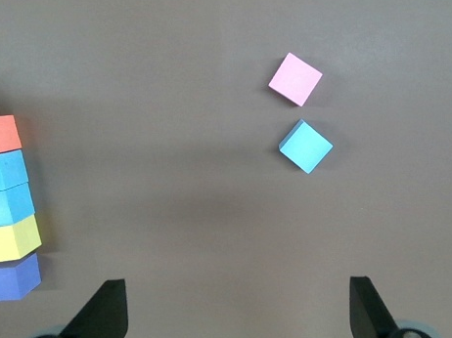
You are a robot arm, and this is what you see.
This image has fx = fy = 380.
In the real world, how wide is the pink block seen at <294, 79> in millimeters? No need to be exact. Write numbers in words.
sixty millimetres
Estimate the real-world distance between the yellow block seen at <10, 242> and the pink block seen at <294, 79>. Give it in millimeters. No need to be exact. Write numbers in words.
five hundred forty-three millimetres
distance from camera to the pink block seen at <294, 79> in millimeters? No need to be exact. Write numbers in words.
five hundred eighty-three millimetres
